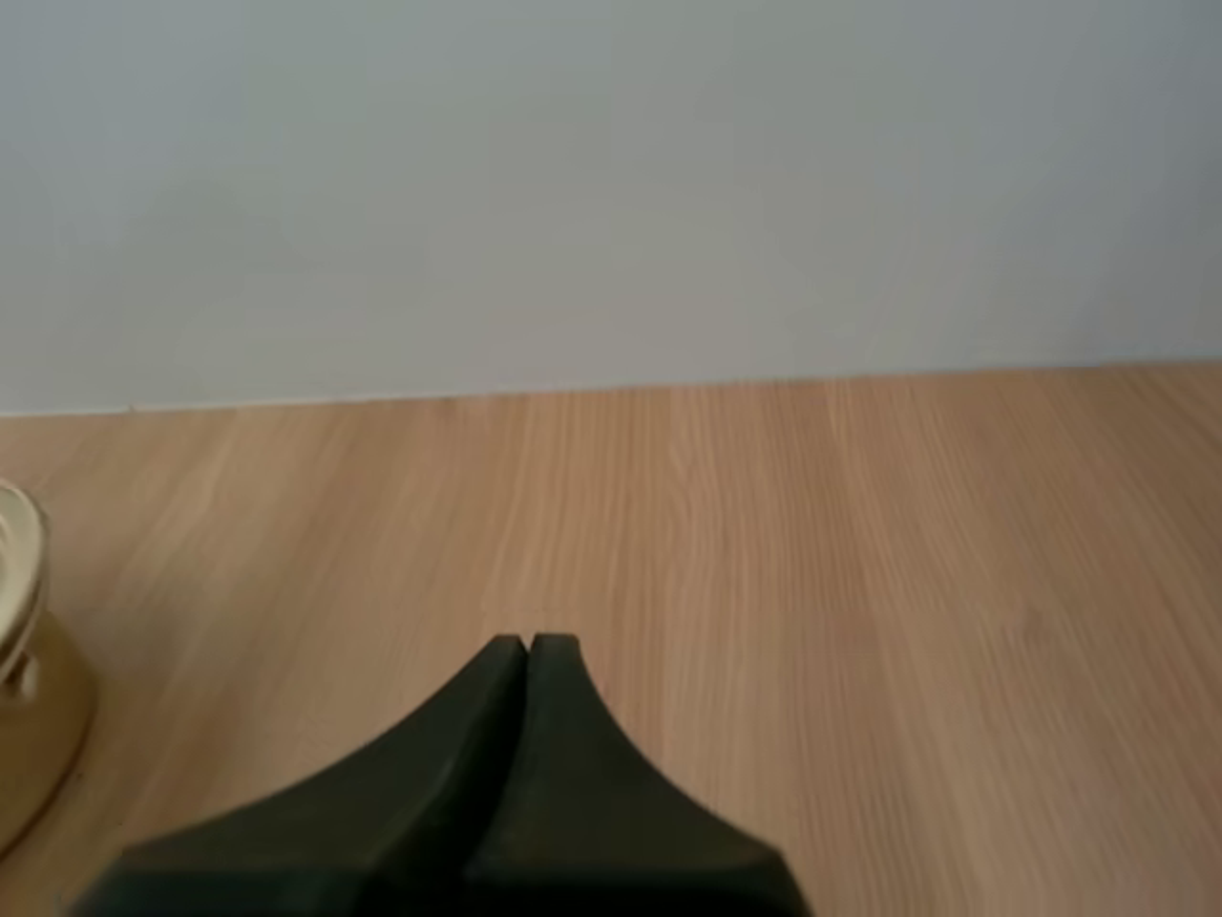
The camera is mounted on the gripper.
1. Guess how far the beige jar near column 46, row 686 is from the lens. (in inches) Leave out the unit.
10.3
